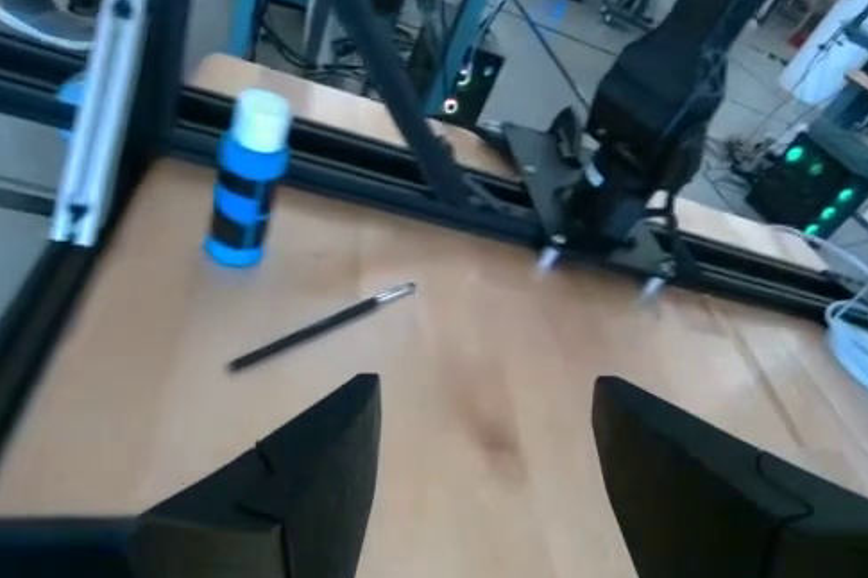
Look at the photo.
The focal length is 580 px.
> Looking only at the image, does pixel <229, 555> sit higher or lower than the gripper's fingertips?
lower
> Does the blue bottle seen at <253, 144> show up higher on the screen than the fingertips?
yes
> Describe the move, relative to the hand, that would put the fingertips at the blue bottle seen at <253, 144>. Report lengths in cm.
10.5 left, 2.7 up and 20.9 forward
